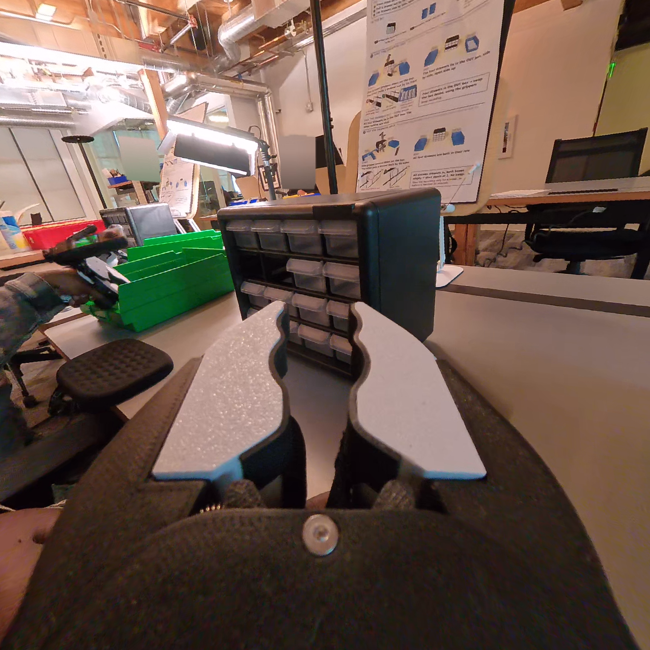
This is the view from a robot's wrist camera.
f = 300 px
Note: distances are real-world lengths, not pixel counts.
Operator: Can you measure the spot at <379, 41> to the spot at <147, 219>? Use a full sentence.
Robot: The actual distance between the spot at <379, 41> and the spot at <147, 219> is close to 93.7 centimeters.
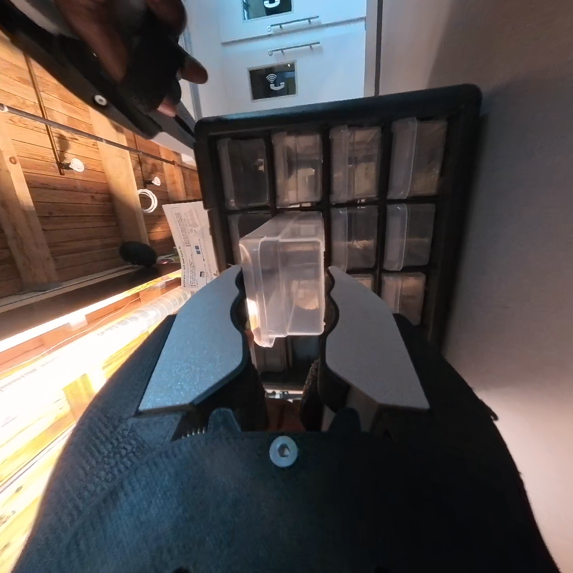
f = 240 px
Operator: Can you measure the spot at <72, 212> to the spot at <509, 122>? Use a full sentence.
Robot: The actual distance between the spot at <72, 212> and the spot at <509, 122> is close to 351.7 centimeters.
